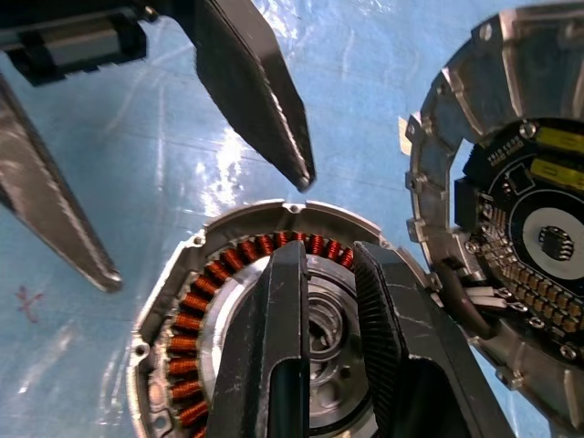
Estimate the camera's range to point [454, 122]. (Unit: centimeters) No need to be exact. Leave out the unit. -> 9
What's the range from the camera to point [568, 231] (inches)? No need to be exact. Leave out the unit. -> 3
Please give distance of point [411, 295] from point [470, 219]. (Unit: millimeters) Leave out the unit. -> 39
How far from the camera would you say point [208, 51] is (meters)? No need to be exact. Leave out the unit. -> 0.09
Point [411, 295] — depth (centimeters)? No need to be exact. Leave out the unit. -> 7
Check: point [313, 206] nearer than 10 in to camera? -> Yep
